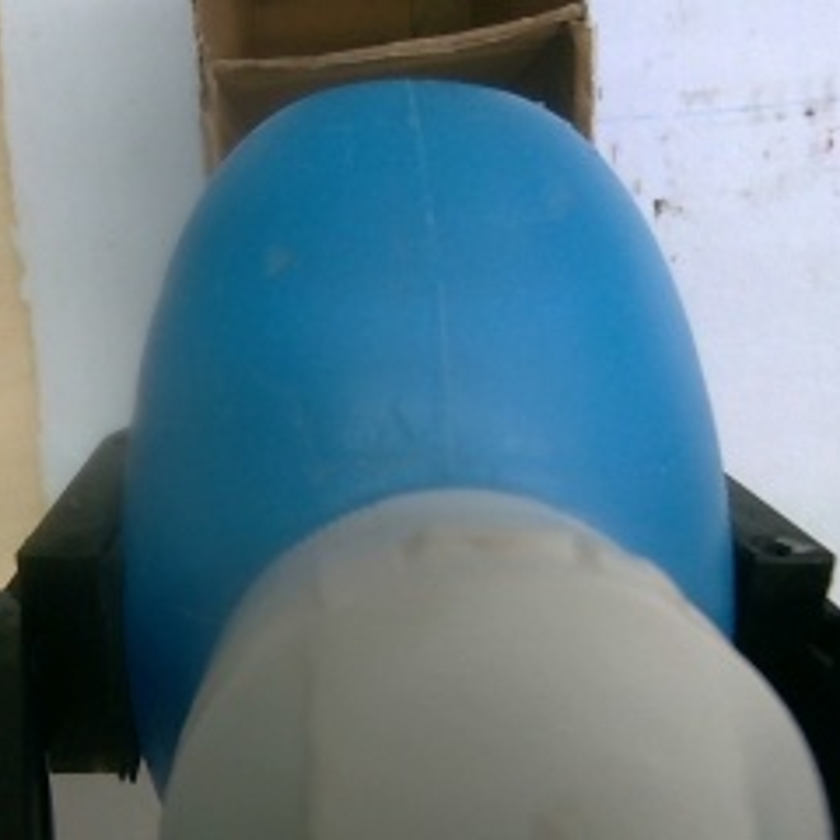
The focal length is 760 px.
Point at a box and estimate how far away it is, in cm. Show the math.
Pixel: (442, 43)
Edges: (204, 84), (588, 56)
Size in pixels = sqrt((588 - 204)^2 + (84 - 56)^2) = 385 px
True size: about 9.7 cm
Distance from the camera = focal length * true size / size in pixels = 760 * 9.7 / 385 = 19.1 cm
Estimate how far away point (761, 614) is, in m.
0.087
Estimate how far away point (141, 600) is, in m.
0.087
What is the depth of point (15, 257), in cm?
38.2
